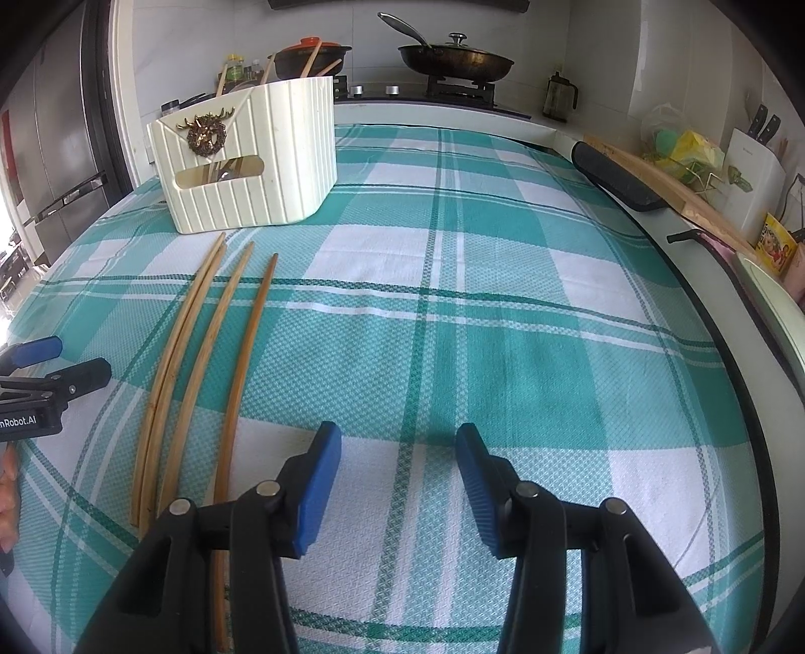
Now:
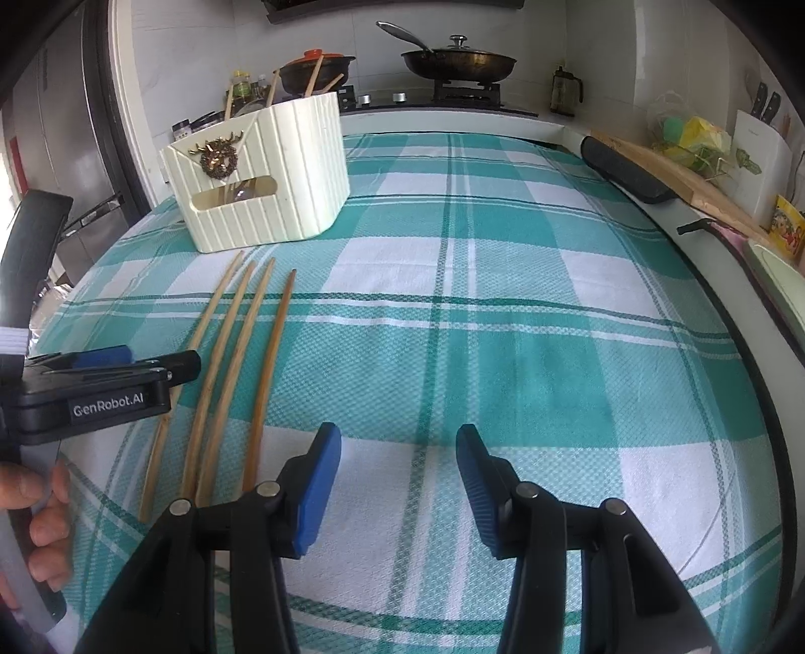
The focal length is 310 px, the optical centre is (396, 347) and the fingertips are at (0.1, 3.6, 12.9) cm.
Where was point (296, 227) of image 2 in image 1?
[280, 210]
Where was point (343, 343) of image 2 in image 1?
[324, 332]
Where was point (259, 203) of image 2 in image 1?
[243, 184]
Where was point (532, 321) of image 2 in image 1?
[521, 318]
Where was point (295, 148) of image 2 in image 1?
[285, 129]
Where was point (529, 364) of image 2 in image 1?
[518, 361]
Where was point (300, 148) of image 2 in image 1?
[291, 129]
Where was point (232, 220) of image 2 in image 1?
[214, 200]
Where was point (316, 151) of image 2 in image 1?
[307, 134]
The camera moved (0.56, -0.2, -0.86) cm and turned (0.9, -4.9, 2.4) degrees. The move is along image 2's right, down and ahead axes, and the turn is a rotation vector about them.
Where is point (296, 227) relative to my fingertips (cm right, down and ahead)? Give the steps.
Same point in image 1: (280, 210)
Lens distortion: too large to triangulate
Estimated depth: about 24.4 cm
Right of the camera: about -8.6 cm
Down from the camera: about -10.5 cm
From the fingertips = (right, down, depth) - fingertips = (-8.6, -10.5, 24.4) - (0.1, 3.6, 12.9) = (-8.7, -14.1, 11.5) cm
Would closing now pinch that exact spot? no
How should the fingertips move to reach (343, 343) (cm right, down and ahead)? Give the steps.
Same point in image 1: (324, 332)
Lens distortion: small
Without the rotation = (324, 332) rotated by (-0.9, 4.9, -2.4) degrees = (351, 340)
Disparity in x = 351 - 343 = 8 px, too small to triangulate
Estimated depth: about 17.3 cm
Right of the camera = (x - centre x) * depth / focal length = (343 - 396) * 17.3 / 310 = -3.0 cm
Down from the camera = (y - centre y) * depth / focal length = (343 - 347) * 17.3 / 310 = -0.2 cm
From the fingertips = (right, down, depth) - fingertips = (-3.0, -0.2, 17.3) - (0.1, 3.6, 12.9) = (-3.1, -3.8, 4.4) cm
Would closing now pinch that exact spot? no
